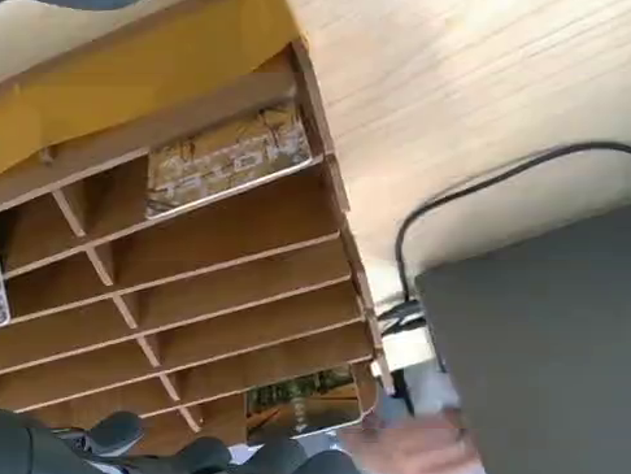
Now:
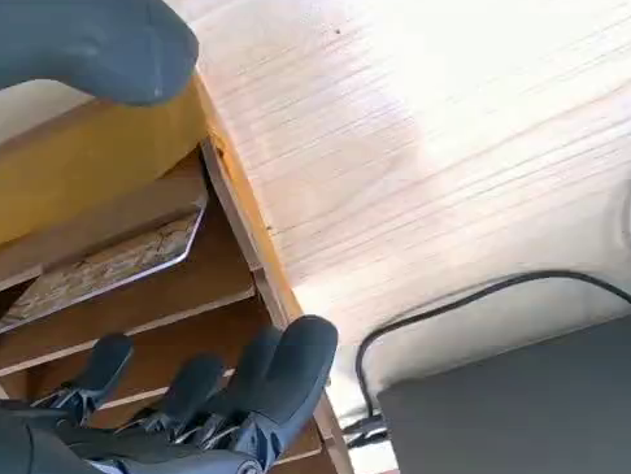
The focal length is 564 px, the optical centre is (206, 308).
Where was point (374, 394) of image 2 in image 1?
[412, 278]
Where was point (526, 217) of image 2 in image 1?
[573, 83]
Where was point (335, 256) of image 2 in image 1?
[383, 129]
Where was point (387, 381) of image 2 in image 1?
[426, 264]
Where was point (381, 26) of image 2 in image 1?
out of view
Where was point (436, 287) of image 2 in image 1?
[479, 162]
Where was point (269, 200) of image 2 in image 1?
[322, 70]
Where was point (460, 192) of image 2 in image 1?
[508, 57]
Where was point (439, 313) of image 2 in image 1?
[482, 188]
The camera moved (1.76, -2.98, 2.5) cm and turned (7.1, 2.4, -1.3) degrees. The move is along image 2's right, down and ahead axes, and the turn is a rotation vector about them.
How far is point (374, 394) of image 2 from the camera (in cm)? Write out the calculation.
In image 1: (412, 278)
Lens distortion: small
Without the rotation = (412, 278) rotated by (-7.1, -2.4, 1.3) degrees = (386, 352)
Parallax in y = 352 - 394 = -42 px
Pixels from centre = 352 - 308 = 44 px
Depth = (focal length * move down - pixels from centre * move ahead) / parallax = (564 * (-2.98) - 44 * 2.5) / (-42) = (-1680.72 - 110) / (-42) = -1790.72 / (-42) = 42.6 cm
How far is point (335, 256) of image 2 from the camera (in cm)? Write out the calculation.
In image 1: (383, 129)
Lens distortion: small
Without the rotation = (383, 129) rotated by (-7.1, -2.4, 1.3) degrees = (356, 209)
Parallax in y = 209 - 256 = -47 px
Pixels from centre = 209 - 308 = -99 px
Depth = (focal length * move down - pixels from centre * move ahead) / parallax = (564 * (-2.98) - (-99) * 2.5) / (-47) = (-1680.72 - (-247.5)) / (-47) = -1433.22 / (-47) = 30.5 cm
